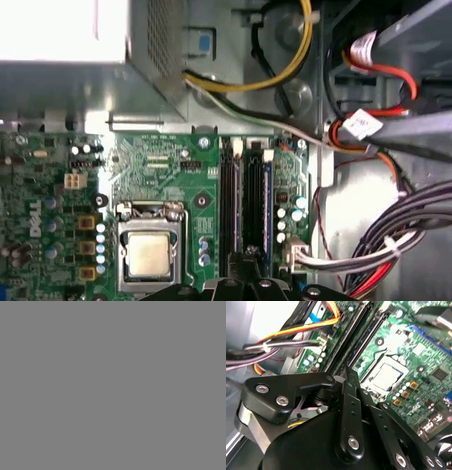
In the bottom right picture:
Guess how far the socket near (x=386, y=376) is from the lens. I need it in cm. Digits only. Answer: 20.3
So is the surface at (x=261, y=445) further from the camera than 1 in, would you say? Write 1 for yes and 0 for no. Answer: 1
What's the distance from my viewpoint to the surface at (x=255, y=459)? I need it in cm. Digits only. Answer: 20.6
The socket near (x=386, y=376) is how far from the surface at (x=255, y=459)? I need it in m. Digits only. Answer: 0.231
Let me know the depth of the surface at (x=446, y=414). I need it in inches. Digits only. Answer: 8.4
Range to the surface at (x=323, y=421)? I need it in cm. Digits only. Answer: 7.9
